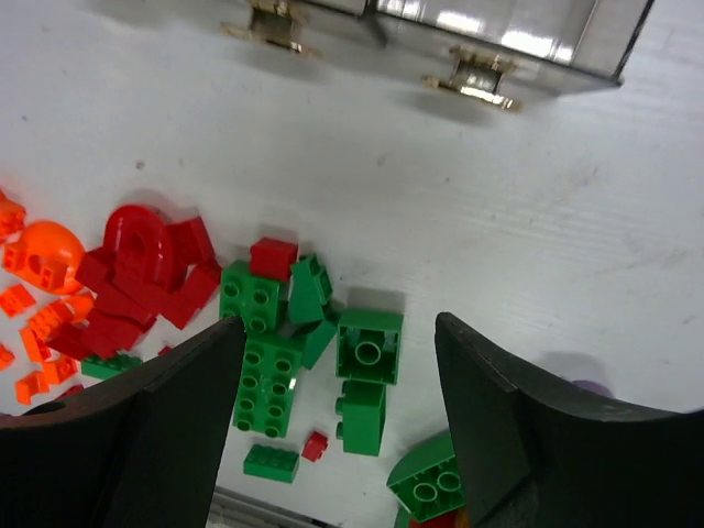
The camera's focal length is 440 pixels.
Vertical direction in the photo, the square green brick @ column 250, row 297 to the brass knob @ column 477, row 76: up.
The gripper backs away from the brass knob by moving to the left.
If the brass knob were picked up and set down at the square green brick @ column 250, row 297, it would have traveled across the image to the left.
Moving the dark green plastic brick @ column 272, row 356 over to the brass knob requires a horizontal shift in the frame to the right.
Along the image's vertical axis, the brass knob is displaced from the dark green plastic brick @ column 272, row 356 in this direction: up.
